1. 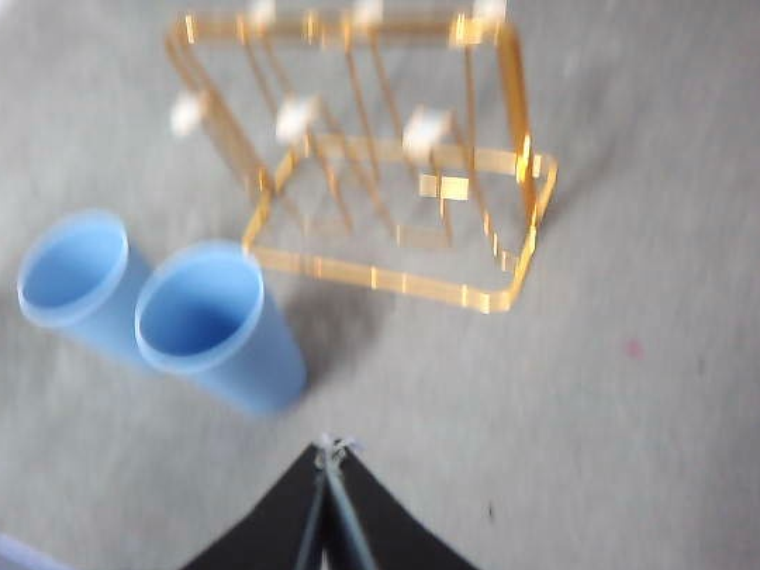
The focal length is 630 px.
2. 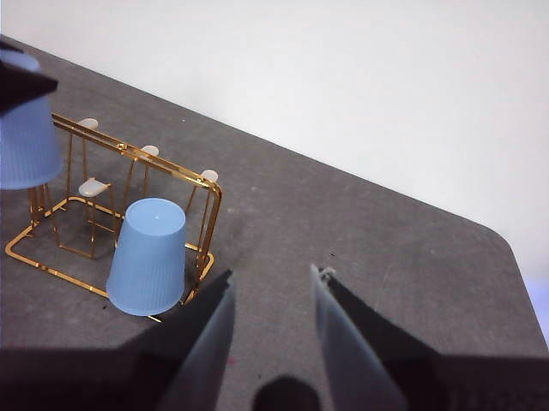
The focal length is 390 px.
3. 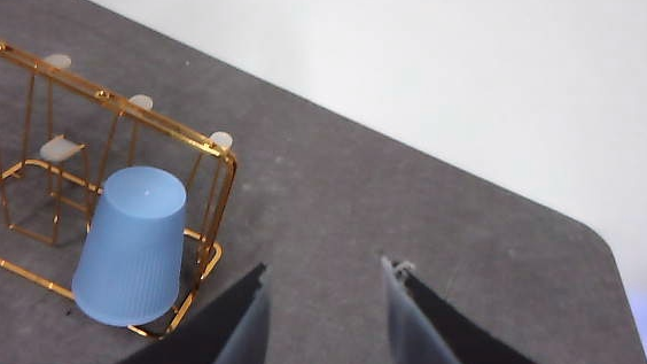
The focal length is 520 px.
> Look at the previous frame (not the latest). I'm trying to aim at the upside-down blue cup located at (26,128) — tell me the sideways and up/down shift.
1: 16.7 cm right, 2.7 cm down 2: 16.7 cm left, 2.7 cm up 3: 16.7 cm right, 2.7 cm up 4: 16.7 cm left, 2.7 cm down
2
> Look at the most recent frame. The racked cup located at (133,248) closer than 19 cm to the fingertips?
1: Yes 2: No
2
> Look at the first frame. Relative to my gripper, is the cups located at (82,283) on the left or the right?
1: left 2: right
1
